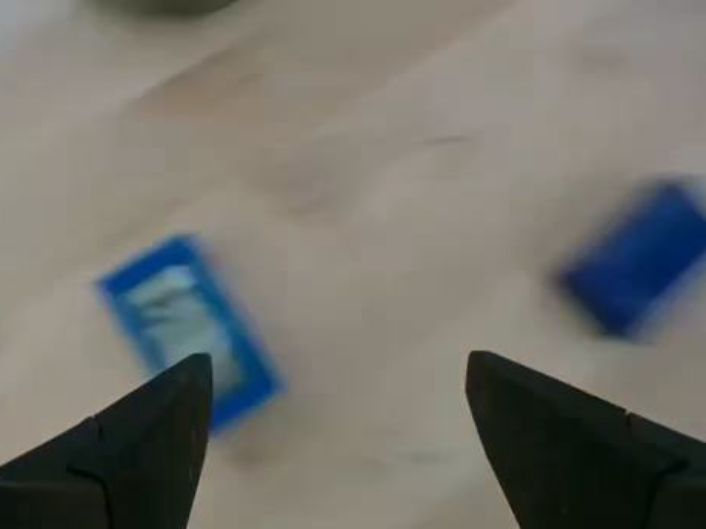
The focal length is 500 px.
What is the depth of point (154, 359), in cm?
16.5
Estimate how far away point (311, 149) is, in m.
0.20
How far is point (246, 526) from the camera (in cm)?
16.9
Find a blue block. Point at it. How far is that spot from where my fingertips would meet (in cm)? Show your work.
Where the fingertips would meet: pixel (337, 369), depth ≈ 11.0 cm
Blue block: pixel (620, 277), depth ≈ 17.8 cm
Forward = object depth − fingertip depth = 17.8 − 11.0 = 6.8 cm
Right of the fingertips ≈ 10.9 cm
Down from the fingertips ≈ -2.1 cm
Total distance = √(forward² + right² + down²) = √(6.8² + 10.9² + (-2.1)²) = 13.0 cm
